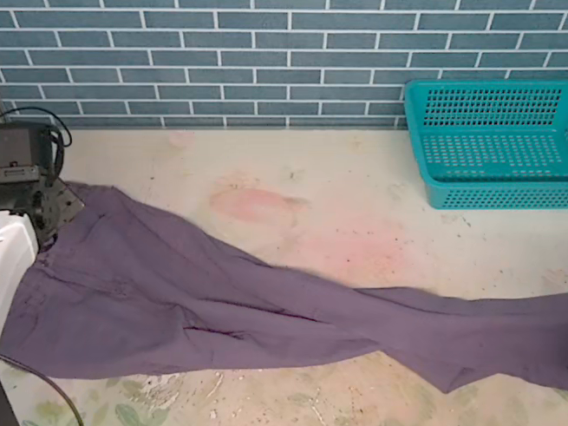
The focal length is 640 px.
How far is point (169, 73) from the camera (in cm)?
117.0
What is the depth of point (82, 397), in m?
0.901
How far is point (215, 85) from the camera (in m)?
1.194
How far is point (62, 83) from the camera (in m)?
1.196
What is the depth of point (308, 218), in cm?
111.8
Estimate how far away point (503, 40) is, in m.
1.116
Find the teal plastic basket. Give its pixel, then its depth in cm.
(496, 143), 121.7 cm
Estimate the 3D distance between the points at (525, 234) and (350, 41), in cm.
45.1
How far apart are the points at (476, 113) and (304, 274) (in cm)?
47.9
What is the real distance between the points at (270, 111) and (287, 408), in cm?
57.7
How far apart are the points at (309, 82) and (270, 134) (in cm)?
12.6
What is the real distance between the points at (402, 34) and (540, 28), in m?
0.238
